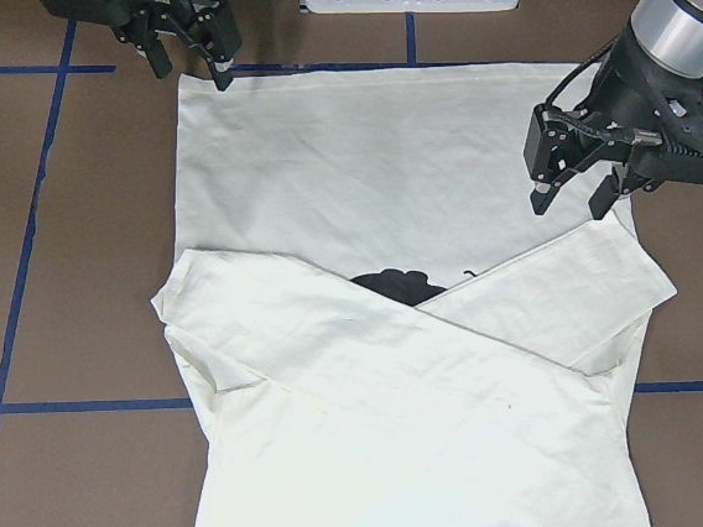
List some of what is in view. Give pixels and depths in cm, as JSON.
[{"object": "cream long-sleeve cat shirt", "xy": [407, 422], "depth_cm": 81.6}]
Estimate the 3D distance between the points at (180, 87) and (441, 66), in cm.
29.8
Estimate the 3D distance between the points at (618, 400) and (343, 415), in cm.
26.5
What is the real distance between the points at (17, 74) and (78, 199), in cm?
18.5
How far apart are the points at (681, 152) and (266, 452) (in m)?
0.47
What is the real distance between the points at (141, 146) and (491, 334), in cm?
43.8
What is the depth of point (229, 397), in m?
0.81
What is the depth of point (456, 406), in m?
0.83
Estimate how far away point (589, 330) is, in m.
0.87
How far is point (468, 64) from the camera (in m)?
1.01
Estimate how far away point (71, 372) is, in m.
0.83
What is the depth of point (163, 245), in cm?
88.8
